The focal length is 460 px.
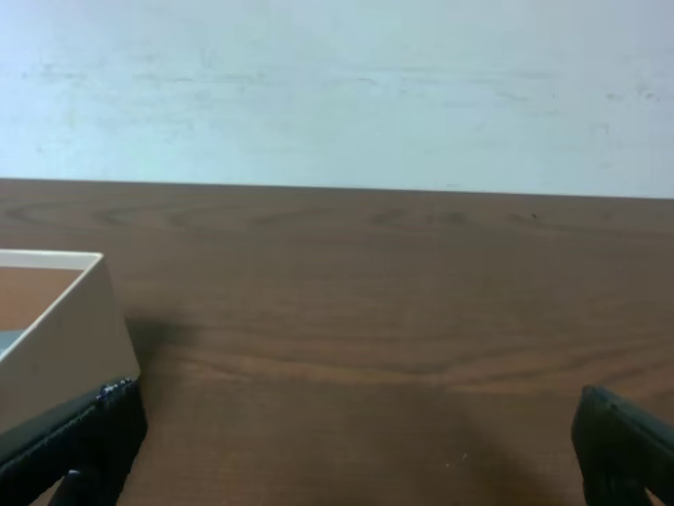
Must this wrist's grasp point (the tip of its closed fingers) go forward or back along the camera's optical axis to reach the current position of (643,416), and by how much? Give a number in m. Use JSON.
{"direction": "back", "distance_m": 0.020}

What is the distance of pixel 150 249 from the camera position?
485 mm

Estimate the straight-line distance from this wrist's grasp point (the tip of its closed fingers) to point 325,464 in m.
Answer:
0.20

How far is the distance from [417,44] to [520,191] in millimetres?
235

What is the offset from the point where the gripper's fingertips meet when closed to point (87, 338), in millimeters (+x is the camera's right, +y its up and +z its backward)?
(-146, -15, -172)

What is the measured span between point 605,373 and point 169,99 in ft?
1.84

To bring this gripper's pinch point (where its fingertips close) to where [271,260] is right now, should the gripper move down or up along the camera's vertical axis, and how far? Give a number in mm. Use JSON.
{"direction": "up", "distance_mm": 27}

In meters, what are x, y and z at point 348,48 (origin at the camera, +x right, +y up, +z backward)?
(0.015, 0.240, -0.532)

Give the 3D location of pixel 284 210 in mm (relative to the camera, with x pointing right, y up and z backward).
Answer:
(-64, 53, -566)

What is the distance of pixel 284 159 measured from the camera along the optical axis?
0.61 meters

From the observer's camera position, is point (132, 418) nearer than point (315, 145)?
Yes

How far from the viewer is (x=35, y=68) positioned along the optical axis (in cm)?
57.7

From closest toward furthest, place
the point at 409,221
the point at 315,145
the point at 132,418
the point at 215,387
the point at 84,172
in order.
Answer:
the point at 132,418 → the point at 215,387 → the point at 409,221 → the point at 315,145 → the point at 84,172

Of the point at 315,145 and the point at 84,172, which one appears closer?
the point at 315,145

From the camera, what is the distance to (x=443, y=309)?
0.39 meters

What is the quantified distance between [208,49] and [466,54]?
12.04 inches

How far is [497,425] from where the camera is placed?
0.29 metres

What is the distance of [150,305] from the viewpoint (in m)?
0.40

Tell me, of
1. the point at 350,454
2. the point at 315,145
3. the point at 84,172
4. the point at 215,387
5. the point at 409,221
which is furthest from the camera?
the point at 84,172

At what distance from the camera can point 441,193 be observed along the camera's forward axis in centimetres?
60.5

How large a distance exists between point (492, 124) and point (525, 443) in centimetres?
40.4

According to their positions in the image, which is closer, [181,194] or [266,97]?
[266,97]

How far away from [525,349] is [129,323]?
1.054 feet

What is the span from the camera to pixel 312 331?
37.3 centimetres

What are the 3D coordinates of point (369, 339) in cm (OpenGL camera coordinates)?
(2.7, -6.8, -36.2)

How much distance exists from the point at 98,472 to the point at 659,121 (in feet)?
2.18

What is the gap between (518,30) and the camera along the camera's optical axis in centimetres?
50.5
